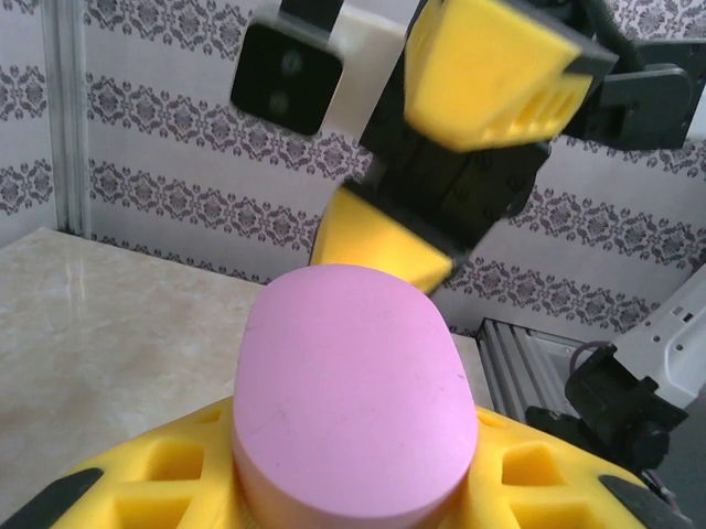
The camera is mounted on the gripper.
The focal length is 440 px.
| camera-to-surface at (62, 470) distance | 35.0 cm |
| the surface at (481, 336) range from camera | 72.8 cm |
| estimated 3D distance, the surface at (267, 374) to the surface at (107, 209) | 78.7 cm |
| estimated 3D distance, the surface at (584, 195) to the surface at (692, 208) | 15.6 cm |
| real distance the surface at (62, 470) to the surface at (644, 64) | 48.7 cm |
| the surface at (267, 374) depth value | 7.0 cm |
